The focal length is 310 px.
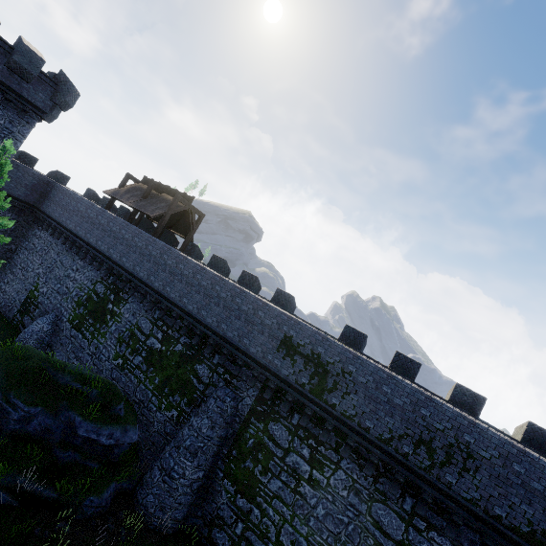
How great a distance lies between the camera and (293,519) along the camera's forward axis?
40.9ft

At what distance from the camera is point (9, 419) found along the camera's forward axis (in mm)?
12381

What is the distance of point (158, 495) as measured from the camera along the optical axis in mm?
13182

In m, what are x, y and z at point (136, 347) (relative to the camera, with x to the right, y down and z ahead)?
(-7.89, 4.31, 18.21)

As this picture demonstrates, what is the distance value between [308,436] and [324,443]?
0.69m

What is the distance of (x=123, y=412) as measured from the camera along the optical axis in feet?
47.6

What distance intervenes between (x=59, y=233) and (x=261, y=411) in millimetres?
20981

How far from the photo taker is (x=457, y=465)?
10.5 metres

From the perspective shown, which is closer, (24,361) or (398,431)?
(398,431)

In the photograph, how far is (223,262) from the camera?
72.7 feet

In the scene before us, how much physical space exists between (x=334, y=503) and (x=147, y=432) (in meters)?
9.86

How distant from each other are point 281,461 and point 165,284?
10970 mm

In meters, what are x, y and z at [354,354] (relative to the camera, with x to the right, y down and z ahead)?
(3.46, 3.43, 12.79)

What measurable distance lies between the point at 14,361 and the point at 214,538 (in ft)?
39.2

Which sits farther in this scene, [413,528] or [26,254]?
[26,254]

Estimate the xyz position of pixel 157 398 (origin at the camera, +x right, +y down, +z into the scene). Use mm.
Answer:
(-6083, 6676, 16629)

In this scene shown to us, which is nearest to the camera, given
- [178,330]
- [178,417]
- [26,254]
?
[178,417]

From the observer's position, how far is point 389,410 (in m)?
11.7

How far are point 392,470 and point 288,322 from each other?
6979 mm

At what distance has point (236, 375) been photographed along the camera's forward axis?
15.0 m

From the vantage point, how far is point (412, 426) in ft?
37.0

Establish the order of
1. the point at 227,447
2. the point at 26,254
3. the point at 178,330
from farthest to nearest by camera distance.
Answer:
the point at 26,254, the point at 178,330, the point at 227,447

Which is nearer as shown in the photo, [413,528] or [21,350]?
[413,528]
